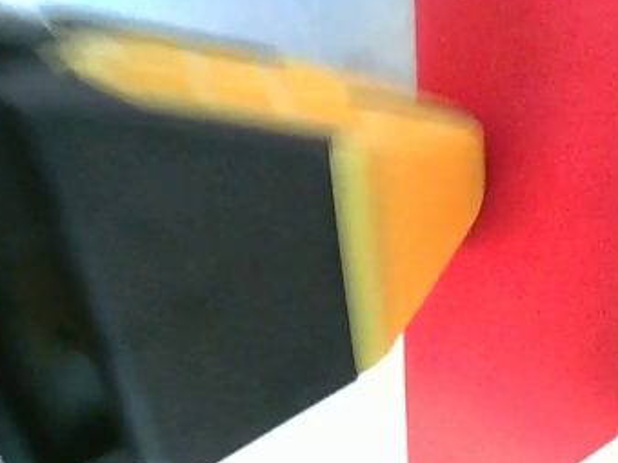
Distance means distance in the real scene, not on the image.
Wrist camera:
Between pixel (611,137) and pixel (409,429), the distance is 7 cm.
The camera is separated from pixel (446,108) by 13 cm.
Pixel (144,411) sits 9 cm from the camera.
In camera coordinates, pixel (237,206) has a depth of 9 cm.
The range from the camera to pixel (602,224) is 11 cm.
